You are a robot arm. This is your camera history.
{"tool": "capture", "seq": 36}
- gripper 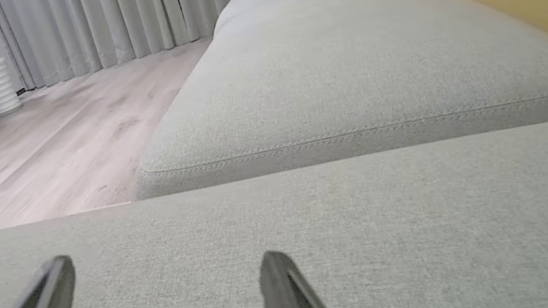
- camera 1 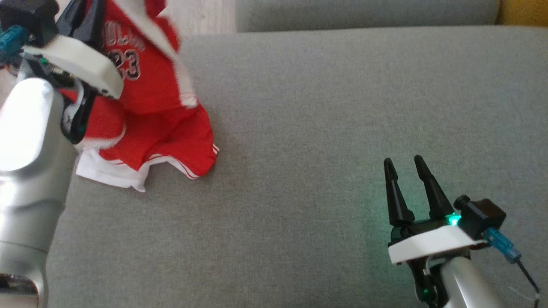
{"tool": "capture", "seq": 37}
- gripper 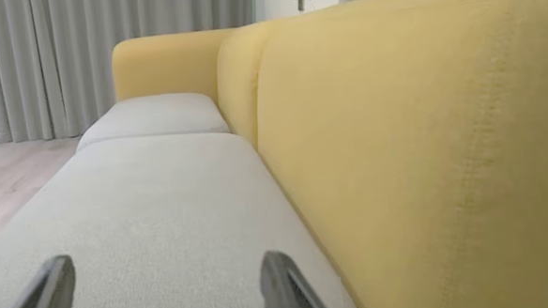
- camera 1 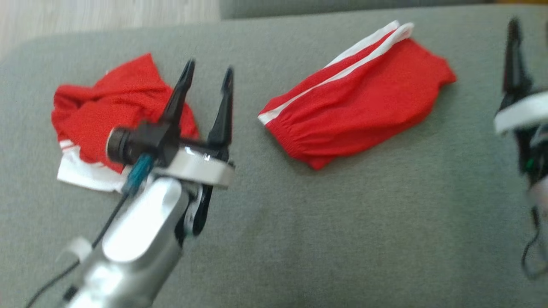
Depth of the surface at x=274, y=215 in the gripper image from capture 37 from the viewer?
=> 31 inches.
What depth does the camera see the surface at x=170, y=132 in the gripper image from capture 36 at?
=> 25 inches.
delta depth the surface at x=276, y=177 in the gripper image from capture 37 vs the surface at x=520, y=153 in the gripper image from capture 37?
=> 28 inches.
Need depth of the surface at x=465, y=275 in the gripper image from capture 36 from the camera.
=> 9 inches.
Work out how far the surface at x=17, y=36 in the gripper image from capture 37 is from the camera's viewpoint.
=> 126 inches.
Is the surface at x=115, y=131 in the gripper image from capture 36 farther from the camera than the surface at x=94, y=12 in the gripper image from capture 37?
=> No.
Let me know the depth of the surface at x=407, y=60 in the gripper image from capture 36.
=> 25 inches.
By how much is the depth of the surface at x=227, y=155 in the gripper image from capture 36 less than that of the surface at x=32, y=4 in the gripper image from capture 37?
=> 103 inches.
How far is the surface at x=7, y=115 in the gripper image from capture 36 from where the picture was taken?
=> 119 inches.
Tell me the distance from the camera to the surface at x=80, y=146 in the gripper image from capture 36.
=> 75 inches.
